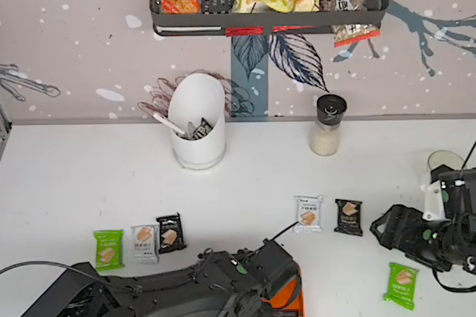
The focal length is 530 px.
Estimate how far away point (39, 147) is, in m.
1.22
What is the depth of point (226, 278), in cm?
64.8
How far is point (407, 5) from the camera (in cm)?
108.7
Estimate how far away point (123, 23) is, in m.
1.09
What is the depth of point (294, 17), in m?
0.91
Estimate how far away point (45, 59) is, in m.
1.14
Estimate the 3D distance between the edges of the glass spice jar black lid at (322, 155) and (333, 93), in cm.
13.9
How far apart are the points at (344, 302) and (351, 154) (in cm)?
36.0
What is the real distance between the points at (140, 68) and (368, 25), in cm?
50.9
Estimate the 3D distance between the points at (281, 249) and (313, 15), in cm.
41.1
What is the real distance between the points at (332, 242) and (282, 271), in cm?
32.5
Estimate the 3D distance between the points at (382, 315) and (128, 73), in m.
0.72
